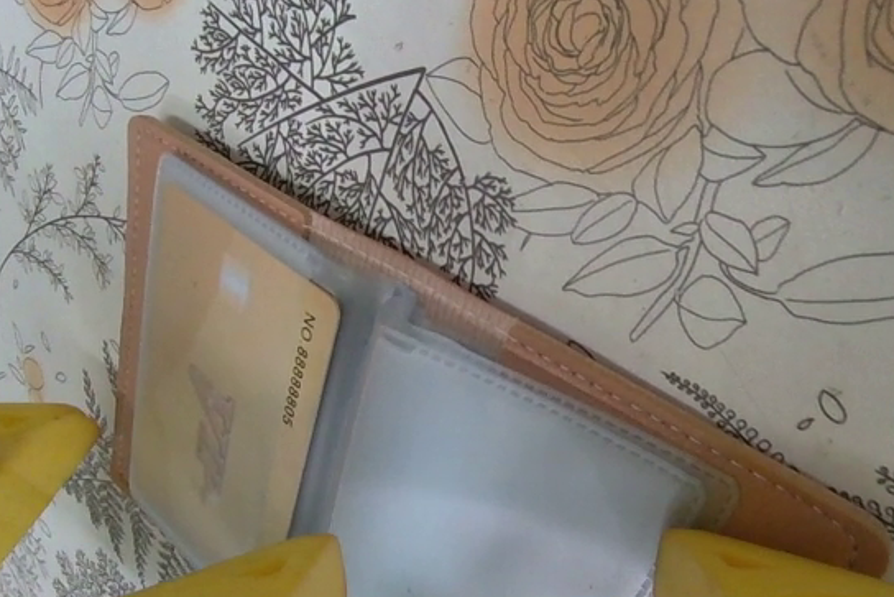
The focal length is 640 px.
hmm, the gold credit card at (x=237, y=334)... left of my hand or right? Left
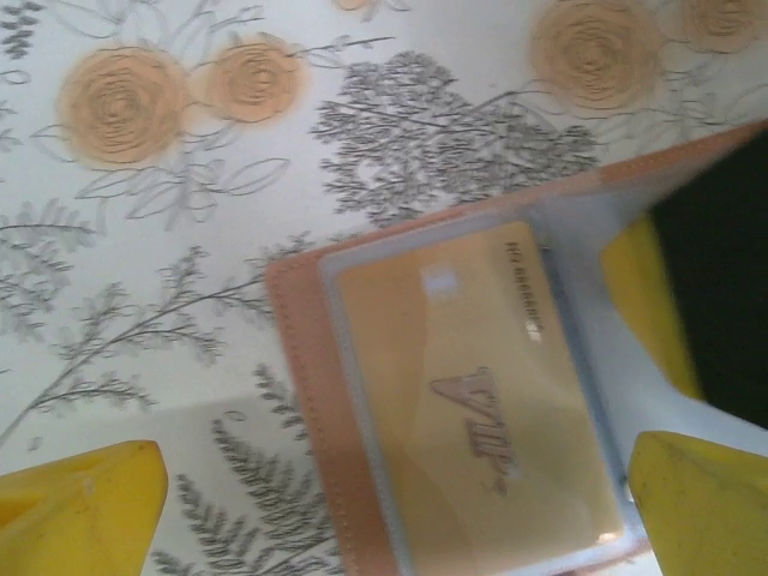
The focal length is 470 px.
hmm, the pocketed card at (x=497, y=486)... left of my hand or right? Right
